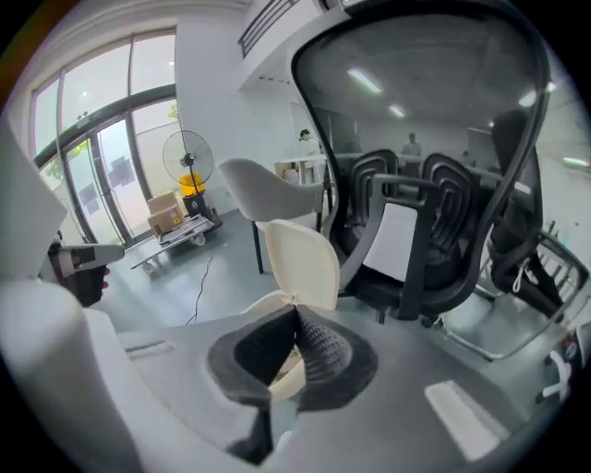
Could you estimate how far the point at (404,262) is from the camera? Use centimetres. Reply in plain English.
Judging by eye, the point at (404,262) is 24.9 centimeters from the camera.
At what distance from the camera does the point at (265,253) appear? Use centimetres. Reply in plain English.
The camera's distance to the point at (265,253) comes out to 126.5 centimeters.
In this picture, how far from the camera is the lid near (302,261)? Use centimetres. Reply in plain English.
Looking through the camera, the lid near (302,261) is about 28.5 centimeters away.
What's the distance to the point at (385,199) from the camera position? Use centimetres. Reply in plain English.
The camera sees the point at (385,199) at a depth of 23.2 centimeters.
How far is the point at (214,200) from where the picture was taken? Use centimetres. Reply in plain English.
Measured from the camera, the point at (214,200) is 234.6 centimeters away.
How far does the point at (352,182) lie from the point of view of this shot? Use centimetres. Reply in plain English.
The camera sees the point at (352,182) at a depth of 34.9 centimeters.
